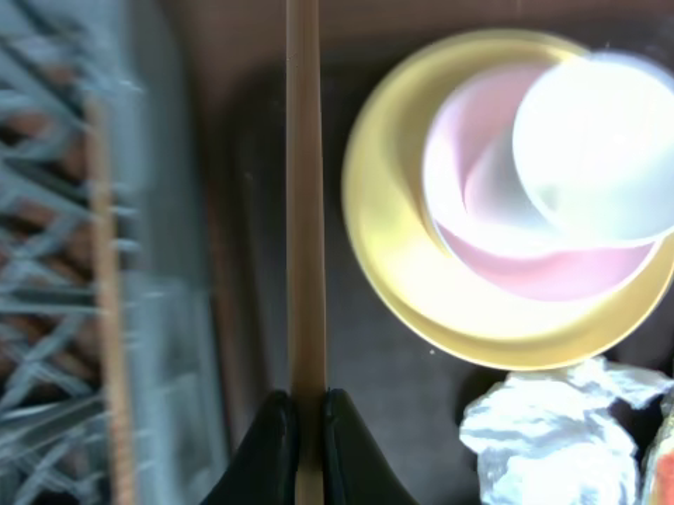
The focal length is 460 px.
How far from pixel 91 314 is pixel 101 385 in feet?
0.121

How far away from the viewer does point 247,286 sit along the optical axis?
0.248m

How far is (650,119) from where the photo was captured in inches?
7.57

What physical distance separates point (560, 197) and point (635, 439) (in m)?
0.149

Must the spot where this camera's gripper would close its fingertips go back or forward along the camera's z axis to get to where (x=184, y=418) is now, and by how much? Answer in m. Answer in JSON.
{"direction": "forward", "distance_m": 0.090}

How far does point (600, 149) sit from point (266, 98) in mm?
170

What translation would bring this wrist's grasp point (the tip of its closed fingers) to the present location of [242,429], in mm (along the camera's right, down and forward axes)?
(-42, 60, 142)

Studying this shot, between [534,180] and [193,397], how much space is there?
0.162m

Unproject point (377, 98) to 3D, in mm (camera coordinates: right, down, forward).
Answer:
(22, -87, 260)

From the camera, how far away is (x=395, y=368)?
0.252m

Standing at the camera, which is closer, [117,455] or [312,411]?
[312,411]

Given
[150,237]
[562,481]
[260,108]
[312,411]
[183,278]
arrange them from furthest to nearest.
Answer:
[260,108] > [562,481] > [183,278] > [150,237] > [312,411]

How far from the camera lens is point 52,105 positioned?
0.781 ft

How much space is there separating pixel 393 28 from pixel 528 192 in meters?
0.158

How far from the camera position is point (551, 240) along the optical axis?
19.9cm

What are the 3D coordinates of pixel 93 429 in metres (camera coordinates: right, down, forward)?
(-0.125, 0.091, 0.223)

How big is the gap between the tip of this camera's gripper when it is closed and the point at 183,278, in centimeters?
12.6

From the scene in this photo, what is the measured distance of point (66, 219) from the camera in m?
0.236

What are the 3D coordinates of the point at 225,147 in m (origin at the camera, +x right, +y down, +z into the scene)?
(-0.064, -0.060, 0.257)

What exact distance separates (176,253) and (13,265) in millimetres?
104

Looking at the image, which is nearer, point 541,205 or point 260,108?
point 541,205

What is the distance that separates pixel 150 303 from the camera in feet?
0.533

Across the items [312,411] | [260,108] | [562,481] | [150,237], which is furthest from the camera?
[260,108]

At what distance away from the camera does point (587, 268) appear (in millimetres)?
228

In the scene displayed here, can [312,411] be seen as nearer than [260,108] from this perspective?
Yes

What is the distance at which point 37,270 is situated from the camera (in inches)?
9.03

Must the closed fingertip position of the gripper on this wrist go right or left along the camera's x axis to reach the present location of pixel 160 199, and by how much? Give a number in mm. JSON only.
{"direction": "left", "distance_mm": 68}
